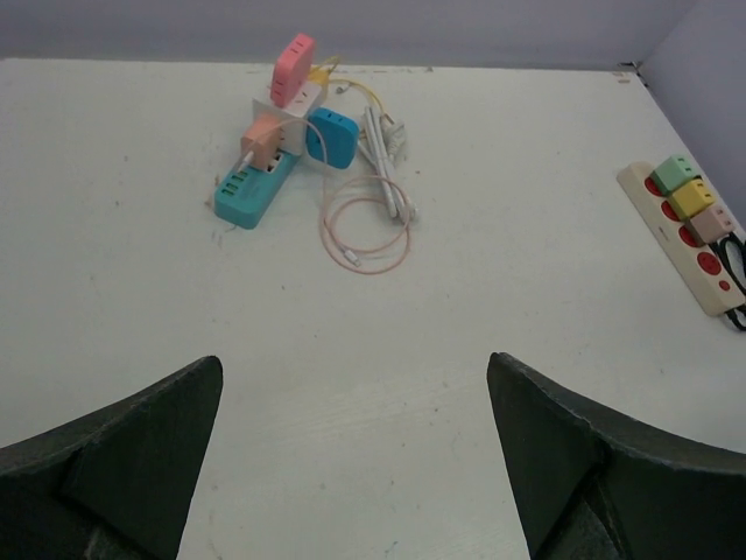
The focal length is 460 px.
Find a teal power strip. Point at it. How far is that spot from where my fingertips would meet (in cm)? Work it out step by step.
Where the fingertips would meet: at (355, 359), depth: about 14.8 cm
Teal power strip: at (245, 195), depth: about 49.1 cm
Ahead = object depth - fingertip depth = 49.1 - 14.8 = 34.3 cm
Right of the fingertips: about -13.8 cm
Down from the fingertips: about -12.0 cm
Straight-line distance = sqrt(ahead^2 + right^2 + down^2) = sqrt(34.3^2 + (-13.8)^2 + (-12.0)^2) = 38.9 cm
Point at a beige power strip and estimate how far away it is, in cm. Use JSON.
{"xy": [697, 265], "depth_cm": 62.1}
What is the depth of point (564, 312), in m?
0.564
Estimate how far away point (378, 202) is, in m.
0.570
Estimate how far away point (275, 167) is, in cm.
51.8
